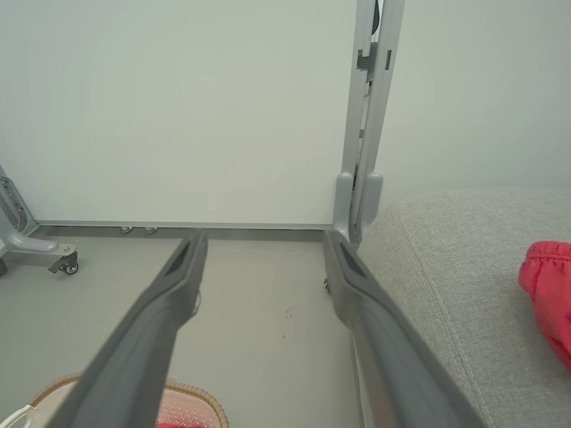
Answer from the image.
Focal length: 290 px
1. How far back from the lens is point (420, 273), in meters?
~0.342 m
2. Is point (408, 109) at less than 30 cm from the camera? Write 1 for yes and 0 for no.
0
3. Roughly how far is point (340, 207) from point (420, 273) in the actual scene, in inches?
~17.6 in
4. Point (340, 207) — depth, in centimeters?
~78.1 cm
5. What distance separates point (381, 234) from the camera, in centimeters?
~43.9 cm
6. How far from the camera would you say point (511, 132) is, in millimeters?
~674 mm
